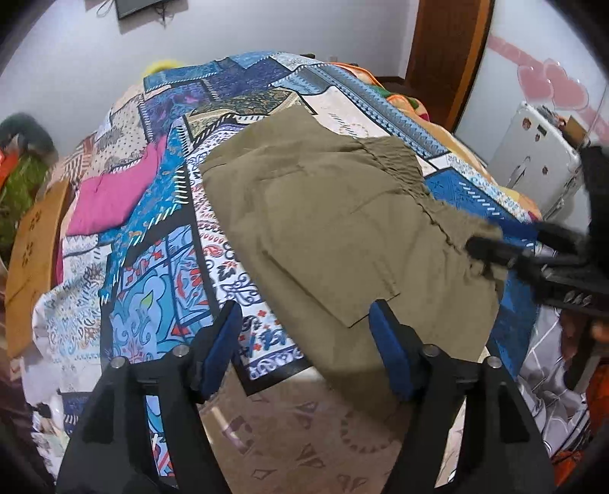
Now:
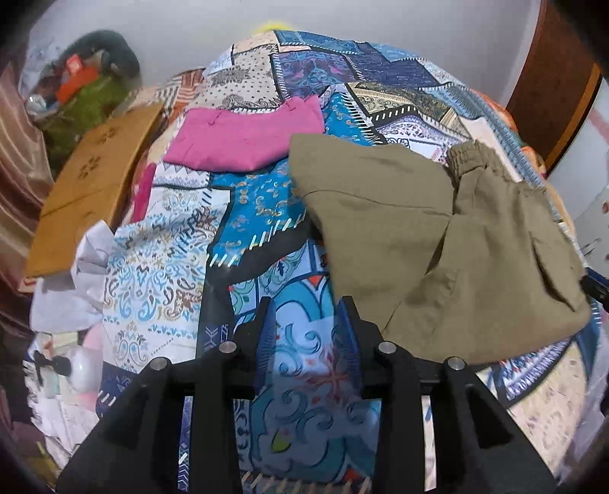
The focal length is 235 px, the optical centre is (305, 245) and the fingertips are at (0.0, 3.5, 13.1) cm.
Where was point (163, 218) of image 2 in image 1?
[68, 280]
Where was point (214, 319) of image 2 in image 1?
[108, 342]
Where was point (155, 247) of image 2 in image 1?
[69, 301]
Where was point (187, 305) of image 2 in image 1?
[91, 336]
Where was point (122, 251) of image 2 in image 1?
[51, 311]
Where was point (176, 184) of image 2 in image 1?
[77, 251]
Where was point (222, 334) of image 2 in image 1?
[114, 351]
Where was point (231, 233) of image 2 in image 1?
[110, 277]
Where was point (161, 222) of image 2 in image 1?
[67, 283]
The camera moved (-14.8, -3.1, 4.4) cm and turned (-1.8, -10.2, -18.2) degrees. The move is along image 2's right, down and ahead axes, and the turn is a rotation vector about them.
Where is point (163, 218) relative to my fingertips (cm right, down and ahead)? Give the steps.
In image 1: (68, 280)
Lens distortion: too large to triangulate
Estimated depth ≈ 21.4 cm
Right of the camera ≈ -14.9 cm
Down from the camera ≈ -2.8 cm
From the fingertips = (right, down, depth) - fingertips = (-14.9, -2.8, 21.4) - (0.0, 3.5, 13.1) = (-14.9, -6.3, 8.3) cm
Would the fingertips close on that exact spot? no
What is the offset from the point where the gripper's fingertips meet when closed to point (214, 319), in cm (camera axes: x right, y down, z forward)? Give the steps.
In image 1: (108, 342)
Lens distortion: too large to triangulate
Estimated depth ≈ 19.3 cm
Right of the camera ≈ -8.1 cm
Down from the camera ≈ 6.7 cm
From the fingertips = (right, down, depth) - fingertips = (-8.1, 6.7, 19.3) - (0.0, 3.5, 13.1) = (-8.1, 3.2, 6.2) cm
Would the fingertips close on that exact spot? no
